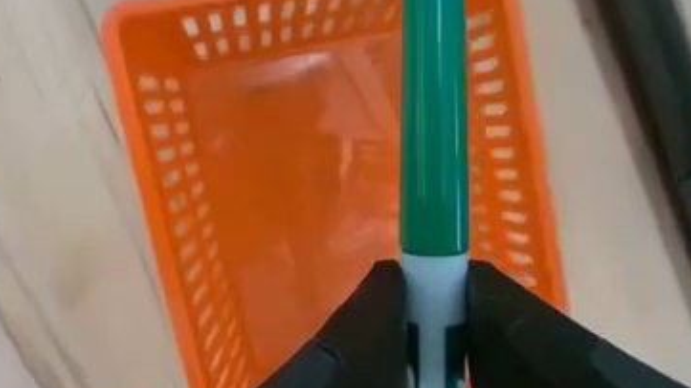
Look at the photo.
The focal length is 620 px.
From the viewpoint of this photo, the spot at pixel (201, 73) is 219 millimeters away.
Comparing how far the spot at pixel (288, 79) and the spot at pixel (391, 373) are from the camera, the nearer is the spot at pixel (391, 373).
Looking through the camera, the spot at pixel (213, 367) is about 188 millimeters away.
